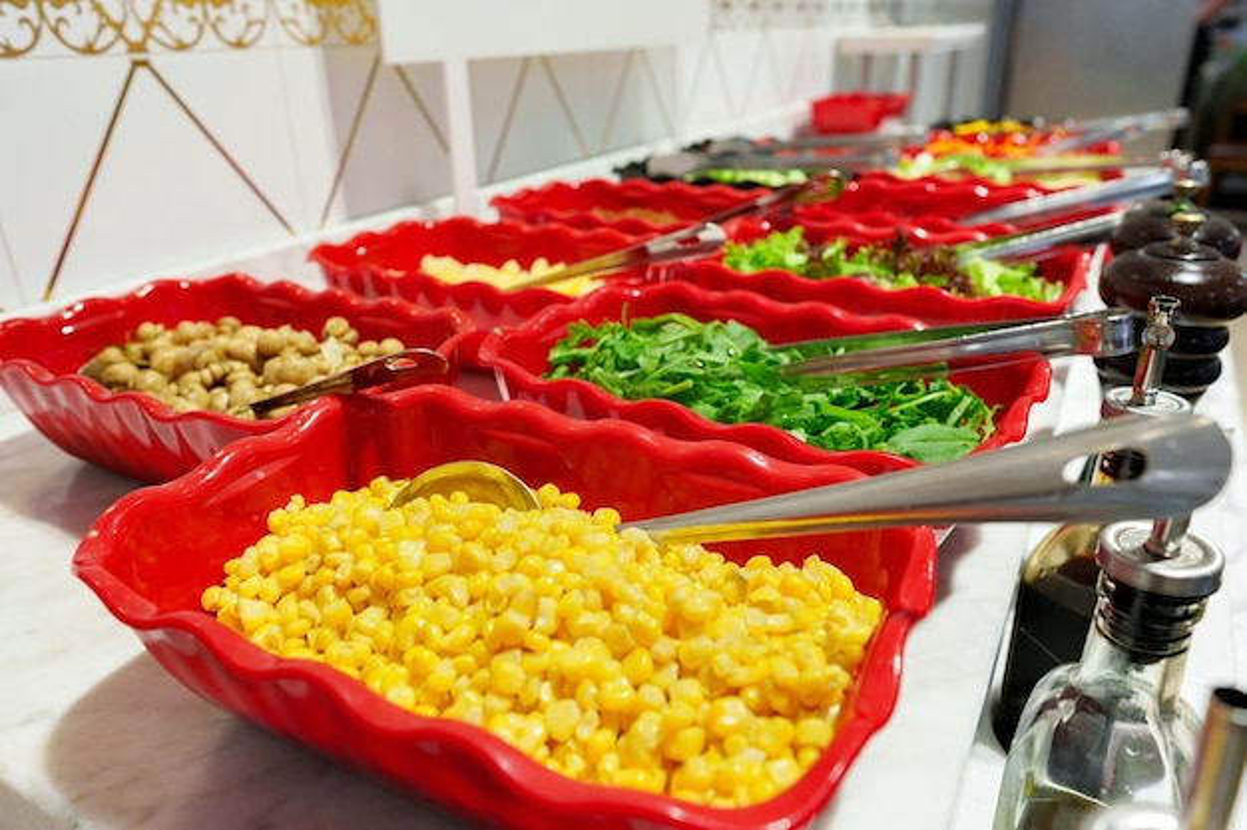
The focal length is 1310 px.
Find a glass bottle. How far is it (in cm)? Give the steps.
Position in the image: (1076, 544)
Endpoints: (997, 739), (1176, 301)
Span in the image = sqrt((1176 - 997)**2 + (739 - 301)**2) = 473 px
True span ~ 22.9 cm
Depth = focal length * true span / span in the image = 1310 * 22.9 / 473 = 63.4 cm
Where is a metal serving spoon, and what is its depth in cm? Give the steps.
Position in the image: (949, 486)
Endpoints: (393, 504), (1230, 468)
Span in the image = sqrt((1230 - 393)**2 + (504 - 468)**2) = 838 px
True span ~ 29.4 cm
Depth = focal length * true span / span in the image = 1310 * 29.4 / 838 = 46.0 cm
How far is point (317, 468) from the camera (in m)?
0.665
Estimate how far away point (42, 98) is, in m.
0.851
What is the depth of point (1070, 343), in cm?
66.4
